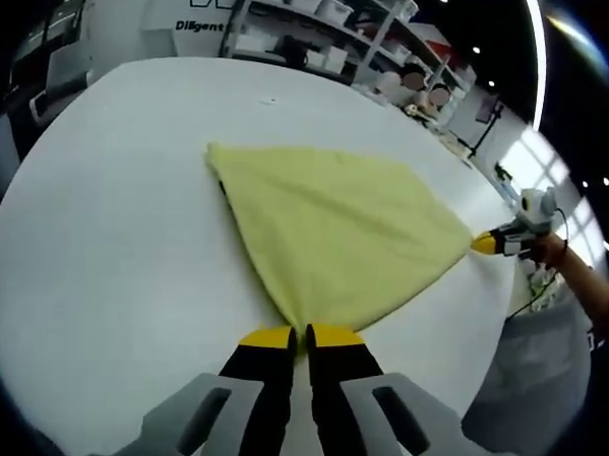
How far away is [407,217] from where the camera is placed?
252 mm

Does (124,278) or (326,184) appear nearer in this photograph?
(124,278)

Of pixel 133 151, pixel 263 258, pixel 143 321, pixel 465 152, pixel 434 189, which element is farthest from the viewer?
pixel 465 152

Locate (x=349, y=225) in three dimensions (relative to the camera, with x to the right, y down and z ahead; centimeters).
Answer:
(4.2, -0.2, 20.0)

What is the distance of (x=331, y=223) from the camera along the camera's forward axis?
0.193 m

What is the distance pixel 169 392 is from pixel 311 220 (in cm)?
16.9

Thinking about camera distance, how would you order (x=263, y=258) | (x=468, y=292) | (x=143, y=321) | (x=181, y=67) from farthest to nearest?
(x=181, y=67)
(x=468, y=292)
(x=263, y=258)
(x=143, y=321)

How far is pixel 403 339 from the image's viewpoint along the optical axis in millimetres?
152

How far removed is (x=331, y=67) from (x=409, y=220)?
8.051 feet

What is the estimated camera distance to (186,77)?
38.1cm

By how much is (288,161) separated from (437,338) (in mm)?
247

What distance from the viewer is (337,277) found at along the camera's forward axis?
156 millimetres

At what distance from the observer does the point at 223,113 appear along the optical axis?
0.292 meters

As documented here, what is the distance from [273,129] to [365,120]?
376 mm

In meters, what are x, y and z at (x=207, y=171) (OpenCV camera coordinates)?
(-0.097, -0.058, 0.197)

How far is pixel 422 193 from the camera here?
0.339 metres

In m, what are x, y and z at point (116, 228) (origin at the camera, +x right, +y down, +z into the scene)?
(-0.148, 0.000, 0.122)

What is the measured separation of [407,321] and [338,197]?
139 mm

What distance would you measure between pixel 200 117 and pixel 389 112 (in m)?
0.984

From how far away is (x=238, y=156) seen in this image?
0.215 meters

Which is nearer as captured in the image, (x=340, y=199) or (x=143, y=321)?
(x=143, y=321)

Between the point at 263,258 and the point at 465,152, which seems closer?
the point at 263,258

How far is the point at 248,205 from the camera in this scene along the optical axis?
173mm
